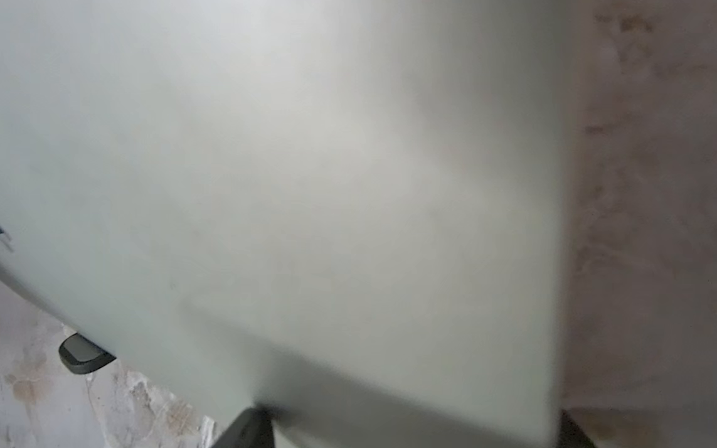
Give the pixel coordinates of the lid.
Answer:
(200, 73)

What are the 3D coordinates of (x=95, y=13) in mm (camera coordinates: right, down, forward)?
(-28, -21, 47)

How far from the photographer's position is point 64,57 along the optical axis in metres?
0.052

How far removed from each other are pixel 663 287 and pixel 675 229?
0.048 ft

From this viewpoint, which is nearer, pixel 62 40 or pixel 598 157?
pixel 62 40

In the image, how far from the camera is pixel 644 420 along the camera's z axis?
0.360ft

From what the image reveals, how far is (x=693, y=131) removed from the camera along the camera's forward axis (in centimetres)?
10.0

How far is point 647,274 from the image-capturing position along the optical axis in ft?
0.354

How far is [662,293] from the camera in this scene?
106 millimetres

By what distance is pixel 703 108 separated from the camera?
0.099 metres

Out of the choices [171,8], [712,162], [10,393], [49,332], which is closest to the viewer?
[171,8]

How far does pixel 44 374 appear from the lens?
0.298 metres

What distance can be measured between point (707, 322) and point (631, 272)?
20mm

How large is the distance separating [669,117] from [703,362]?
6.0 centimetres

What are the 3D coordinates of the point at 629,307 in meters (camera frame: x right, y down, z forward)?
(0.075, 0.021, 0.111)

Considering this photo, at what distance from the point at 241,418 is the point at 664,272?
108 mm

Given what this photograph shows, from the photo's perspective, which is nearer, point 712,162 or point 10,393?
point 712,162

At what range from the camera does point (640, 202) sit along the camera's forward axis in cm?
10.8
